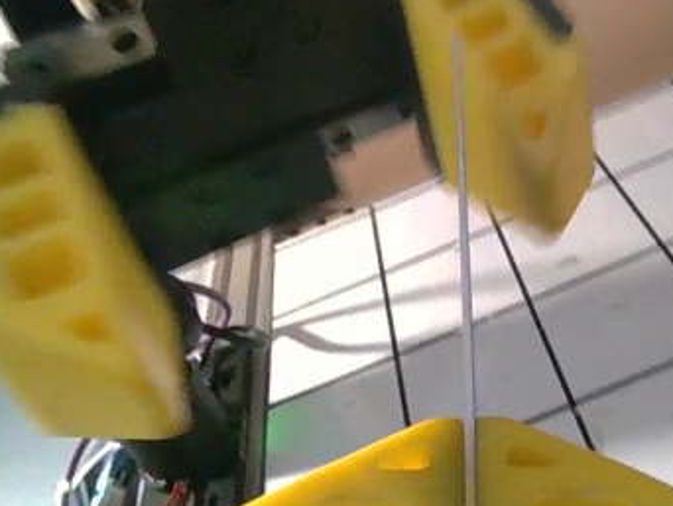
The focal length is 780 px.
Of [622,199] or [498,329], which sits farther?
[622,199]

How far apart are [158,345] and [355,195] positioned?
0.678m

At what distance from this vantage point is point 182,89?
0.581 feet

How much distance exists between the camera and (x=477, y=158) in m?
0.154

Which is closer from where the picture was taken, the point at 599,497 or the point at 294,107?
the point at 599,497

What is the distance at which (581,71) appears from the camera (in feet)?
0.460

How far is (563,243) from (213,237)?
1.359 feet

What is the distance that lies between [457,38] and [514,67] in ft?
0.042

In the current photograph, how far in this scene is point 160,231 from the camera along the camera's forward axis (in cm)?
19.4

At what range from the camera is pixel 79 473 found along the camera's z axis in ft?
1.918

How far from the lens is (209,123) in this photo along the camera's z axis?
0.603 ft

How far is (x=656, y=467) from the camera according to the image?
0.394 meters

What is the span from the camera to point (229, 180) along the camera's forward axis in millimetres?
193

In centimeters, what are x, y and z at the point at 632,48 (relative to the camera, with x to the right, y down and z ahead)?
(29.5, -20.3, 73.0)

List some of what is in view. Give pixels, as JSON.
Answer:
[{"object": "card", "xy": [465, 266]}]

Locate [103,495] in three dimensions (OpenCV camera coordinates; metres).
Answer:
(-0.149, 0.156, 0.549)

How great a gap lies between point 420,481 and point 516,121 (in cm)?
7.7
